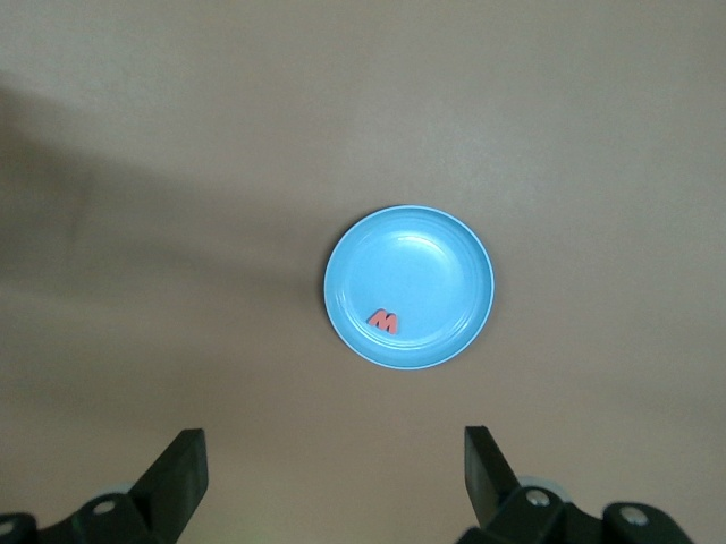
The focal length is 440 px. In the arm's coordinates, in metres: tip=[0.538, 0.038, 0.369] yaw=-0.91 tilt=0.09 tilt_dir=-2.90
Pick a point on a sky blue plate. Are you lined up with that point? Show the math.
Sky blue plate: at (420, 256)
Where the gripper would land: (364, 263)
Error right in the picture ≈ 0.067 m
Error up in the picture ≈ 0.008 m
Picture right, in the arm's axes = (cos(yaw), sin(yaw)) = (cos(-0.91), sin(-0.91)) = (0.614, -0.790)
Picture up, in the arm's axes = (-sin(yaw), cos(yaw)) = (0.790, 0.614)
Move = error right × picture right + error up × picture up = 0.067 × (0.614, -0.790) + 0.008 × (0.790, 0.614) = (0.047, -0.048) m
Target = tip + move = (0.538, 0.038) + (0.047, -0.048) = (0.585, -0.010) m
Distance to move = √(0.047² + (-0.048)²) = 0.067 m
Lined up (within 0.02 m)? 0.067 ≥ 0.02, so no
